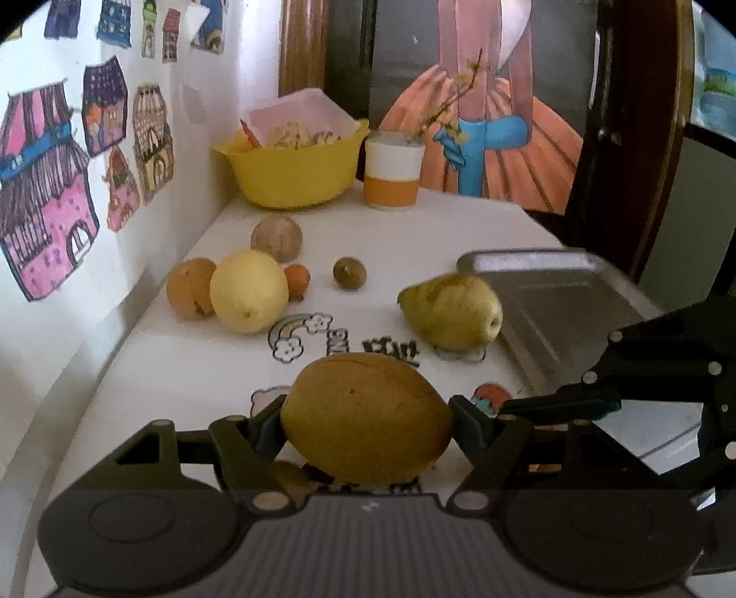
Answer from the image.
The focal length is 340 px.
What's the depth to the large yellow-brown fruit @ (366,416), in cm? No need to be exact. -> 11 cm
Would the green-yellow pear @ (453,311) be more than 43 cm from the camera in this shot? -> no
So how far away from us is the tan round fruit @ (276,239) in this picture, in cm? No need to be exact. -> 30 cm
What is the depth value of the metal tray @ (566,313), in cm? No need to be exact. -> 27 cm
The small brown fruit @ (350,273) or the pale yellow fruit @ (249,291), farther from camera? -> the small brown fruit
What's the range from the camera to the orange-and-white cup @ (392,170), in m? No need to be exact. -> 0.42 m
